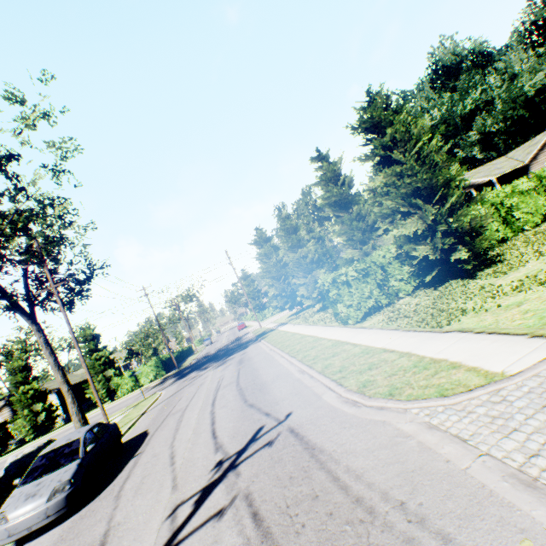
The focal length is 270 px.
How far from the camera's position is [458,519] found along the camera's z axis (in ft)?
9.11

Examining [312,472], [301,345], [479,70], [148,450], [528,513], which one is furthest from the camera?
[479,70]

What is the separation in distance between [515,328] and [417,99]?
75.7 metres

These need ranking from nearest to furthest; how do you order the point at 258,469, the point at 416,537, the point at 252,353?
the point at 416,537, the point at 258,469, the point at 252,353

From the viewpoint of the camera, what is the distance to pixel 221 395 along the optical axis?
40.3ft

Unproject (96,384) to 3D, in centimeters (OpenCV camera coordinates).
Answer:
(-2162, 1366, 3350)

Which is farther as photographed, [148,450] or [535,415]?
[148,450]

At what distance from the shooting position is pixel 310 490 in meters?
4.13

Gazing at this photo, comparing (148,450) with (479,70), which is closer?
(148,450)

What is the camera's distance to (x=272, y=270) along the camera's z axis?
3366 centimetres

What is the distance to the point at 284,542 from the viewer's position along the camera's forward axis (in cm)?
346

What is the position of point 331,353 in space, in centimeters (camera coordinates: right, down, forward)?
(220, 303, 1027)

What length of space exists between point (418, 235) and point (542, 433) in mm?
10769

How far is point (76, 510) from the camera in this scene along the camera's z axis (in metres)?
7.48

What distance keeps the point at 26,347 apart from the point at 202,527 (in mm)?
70254

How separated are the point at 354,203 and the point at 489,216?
9885 mm

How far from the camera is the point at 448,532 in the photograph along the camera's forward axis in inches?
107

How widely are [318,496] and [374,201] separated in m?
29.3

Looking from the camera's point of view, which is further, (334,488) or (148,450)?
(148,450)

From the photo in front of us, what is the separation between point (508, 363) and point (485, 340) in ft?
4.00

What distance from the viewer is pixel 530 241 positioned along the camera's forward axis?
13203 mm

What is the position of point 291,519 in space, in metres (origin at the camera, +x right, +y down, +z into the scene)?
(0.25, 3.40, 3.75)

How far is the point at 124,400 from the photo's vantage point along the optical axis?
30.3 metres
